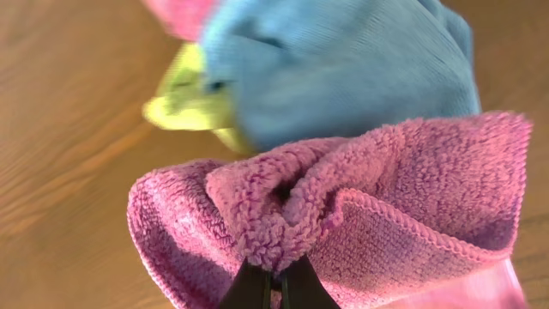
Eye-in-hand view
> quick q: the spot at pixel (x=523, y=29) under 9 cm from the cam?
A: No
B: Yes
A
> Distance of the spot at pixel (x=122, y=170) from the lens?
A: 31.9 cm
B: 22.2 cm
A
> how about the spot at pixel (x=40, y=270), is it farther than 30 cm from the camera
A: No
B: Yes
B
> Give an estimate of the distance between the spot at pixel (x=219, y=113) and the spot at pixel (x=502, y=39).
A: 93.8 cm
B: 44.4 cm
C: 10.0 cm
D: 21.0 cm
D
> depth of the spot at pixel (x=111, y=198)
A: 9.3 cm
B: 32.5 cm
C: 17.4 cm
D: 5.0 cm
B
> What depth would a depth sensor at the camera report for the spot at pixel (x=502, y=39)?
A: 43.0 cm
B: 19.7 cm
B
